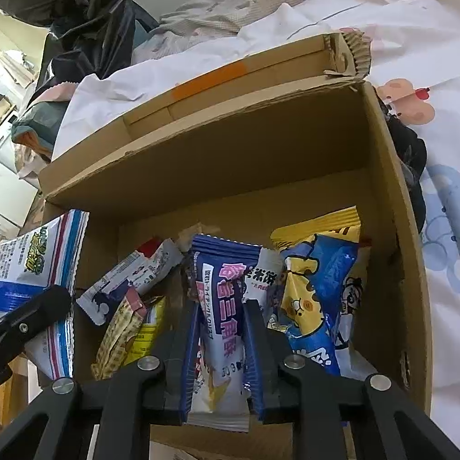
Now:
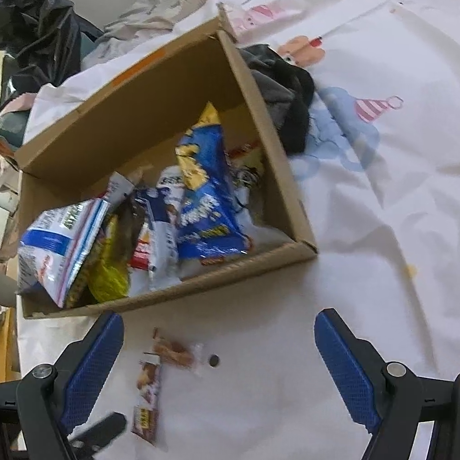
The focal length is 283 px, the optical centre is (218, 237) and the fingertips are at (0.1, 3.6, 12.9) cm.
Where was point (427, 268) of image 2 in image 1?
out of view
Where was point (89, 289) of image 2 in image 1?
[122, 367]
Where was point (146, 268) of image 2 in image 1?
[212, 391]
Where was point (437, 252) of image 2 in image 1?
out of view
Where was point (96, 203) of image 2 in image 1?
[141, 273]
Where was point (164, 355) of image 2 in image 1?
out of view
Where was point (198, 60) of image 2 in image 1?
[318, 111]
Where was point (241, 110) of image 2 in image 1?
[348, 179]
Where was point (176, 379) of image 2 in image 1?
out of view
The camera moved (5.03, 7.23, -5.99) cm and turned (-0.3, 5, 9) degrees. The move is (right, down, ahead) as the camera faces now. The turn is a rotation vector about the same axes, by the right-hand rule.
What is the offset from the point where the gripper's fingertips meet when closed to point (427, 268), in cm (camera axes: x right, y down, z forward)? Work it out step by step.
Same point in image 1: out of view, so can't triangulate
Estimated depth ~ 15.5 cm
Right of the camera ~ 14.4 cm
Down from the camera ~ 2.1 cm
Offset = (right, down, depth) - fingertips = (14.4, 2.1, 15.5) - (0.1, 3.6, 12.9) = (14.3, -1.5, 2.6) cm
Would closing now pinch that exact spot? no
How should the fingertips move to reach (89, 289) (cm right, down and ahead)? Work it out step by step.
Same point in image 1: (122, 367)
Lens distortion: too large to triangulate
Estimated depth ~ 27.2 cm
Right of the camera ~ -13.6 cm
Down from the camera ~ 5.4 cm
Offset = (right, down, depth) - fingertips = (-13.6, 5.4, 27.2) - (0.1, 3.6, 12.9) = (-13.7, 1.8, 14.3) cm
Would closing now pinch that exact spot? no
